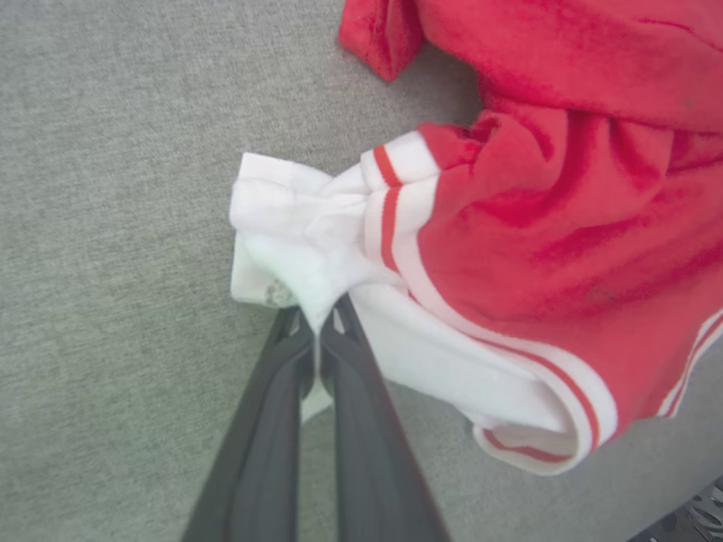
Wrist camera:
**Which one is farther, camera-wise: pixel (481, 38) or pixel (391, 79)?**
Pixel (391, 79).

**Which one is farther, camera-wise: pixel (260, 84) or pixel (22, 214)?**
Pixel (260, 84).

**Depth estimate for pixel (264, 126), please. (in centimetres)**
12.8 cm.

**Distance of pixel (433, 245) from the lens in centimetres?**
12.6 cm.

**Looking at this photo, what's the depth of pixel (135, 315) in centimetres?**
11.1 cm.

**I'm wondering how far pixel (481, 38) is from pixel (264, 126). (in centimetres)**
7.5 cm.

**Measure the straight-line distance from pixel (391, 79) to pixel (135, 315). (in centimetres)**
12.7 cm.

